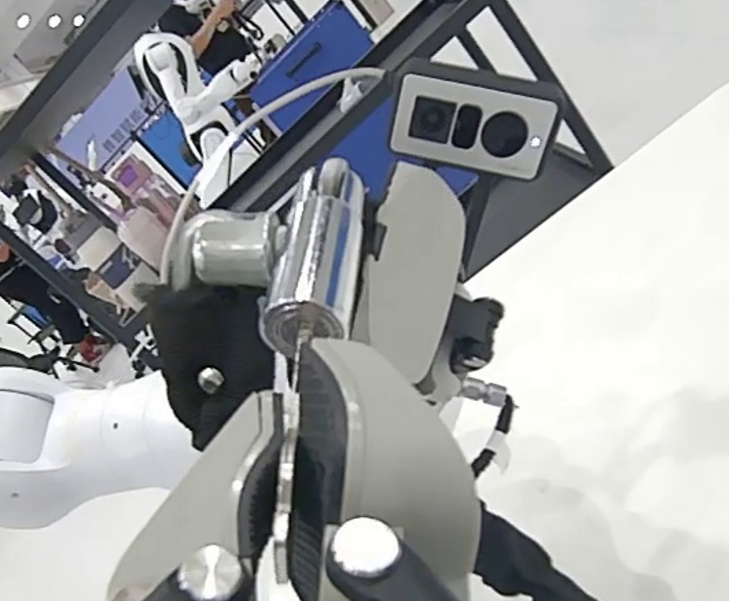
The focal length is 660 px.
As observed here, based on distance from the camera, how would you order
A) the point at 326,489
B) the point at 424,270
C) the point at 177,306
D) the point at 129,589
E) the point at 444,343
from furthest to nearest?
the point at 444,343 → the point at 424,270 → the point at 177,306 → the point at 326,489 → the point at 129,589

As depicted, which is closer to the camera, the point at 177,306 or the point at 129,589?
the point at 129,589

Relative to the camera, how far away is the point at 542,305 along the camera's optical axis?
589 millimetres

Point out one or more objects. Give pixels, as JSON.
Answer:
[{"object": "flat key", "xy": [278, 376]}, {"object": "cable lock", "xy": [308, 262]}]

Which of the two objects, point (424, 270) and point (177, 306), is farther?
point (424, 270)

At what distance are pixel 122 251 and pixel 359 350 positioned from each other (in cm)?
115.6

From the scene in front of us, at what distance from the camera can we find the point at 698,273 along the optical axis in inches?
19.37

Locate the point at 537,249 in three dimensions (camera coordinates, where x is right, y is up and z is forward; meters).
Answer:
(0.160, 0.049, 0.668)

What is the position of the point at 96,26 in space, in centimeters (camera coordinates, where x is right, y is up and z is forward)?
(-38.0, 37.9, 92.7)

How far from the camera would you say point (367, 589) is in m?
0.08

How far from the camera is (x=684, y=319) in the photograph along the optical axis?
1.528 ft

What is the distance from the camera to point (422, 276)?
0.19 metres

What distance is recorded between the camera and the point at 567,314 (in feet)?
1.83

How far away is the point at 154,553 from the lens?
0.09m

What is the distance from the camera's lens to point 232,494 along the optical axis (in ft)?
0.31

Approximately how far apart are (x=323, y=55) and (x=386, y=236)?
2.16 m

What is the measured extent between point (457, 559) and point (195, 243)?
0.09 m

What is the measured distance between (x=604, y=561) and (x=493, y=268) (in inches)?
15.08
